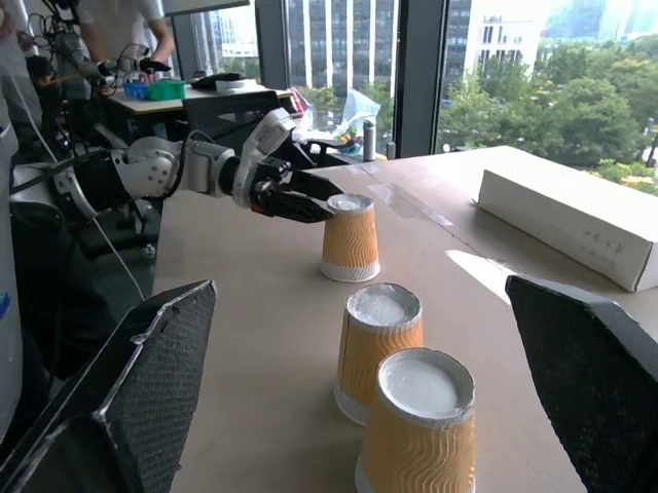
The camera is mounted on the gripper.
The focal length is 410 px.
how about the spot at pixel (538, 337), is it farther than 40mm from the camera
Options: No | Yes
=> Yes
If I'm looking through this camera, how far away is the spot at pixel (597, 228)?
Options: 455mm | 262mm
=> 455mm
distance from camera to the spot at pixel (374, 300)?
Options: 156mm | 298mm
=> 298mm
